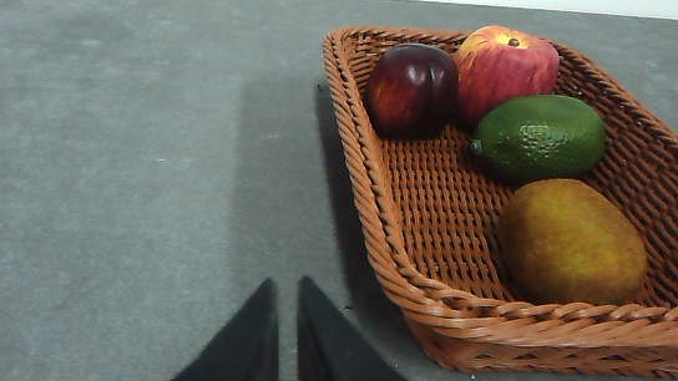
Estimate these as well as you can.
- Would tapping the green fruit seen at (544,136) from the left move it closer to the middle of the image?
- No.
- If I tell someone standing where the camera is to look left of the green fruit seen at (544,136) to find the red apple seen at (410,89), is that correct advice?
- Yes.
